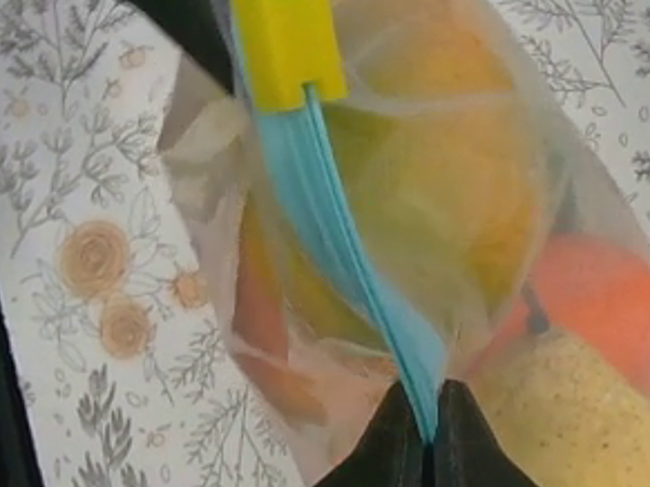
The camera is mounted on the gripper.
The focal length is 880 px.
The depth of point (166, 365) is 43.7 cm.
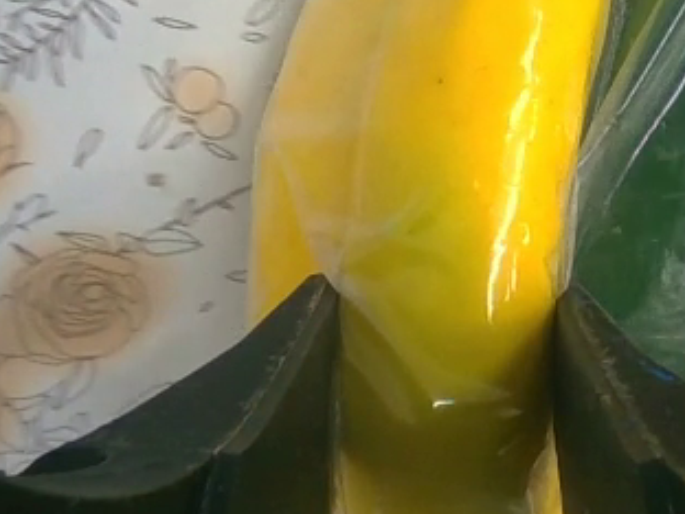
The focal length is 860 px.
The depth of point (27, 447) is 20.4 cm.
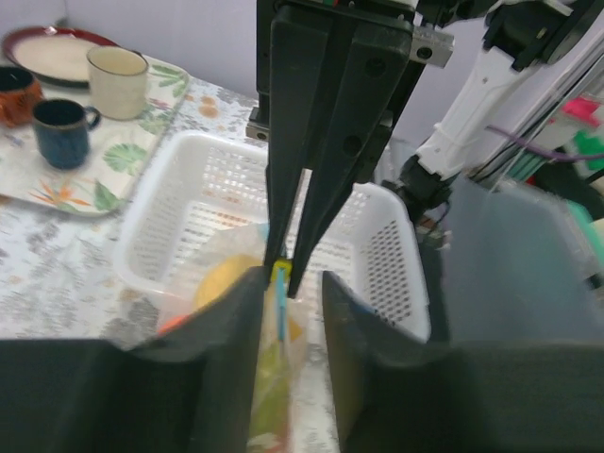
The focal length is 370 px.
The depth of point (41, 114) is 47.8 cm.
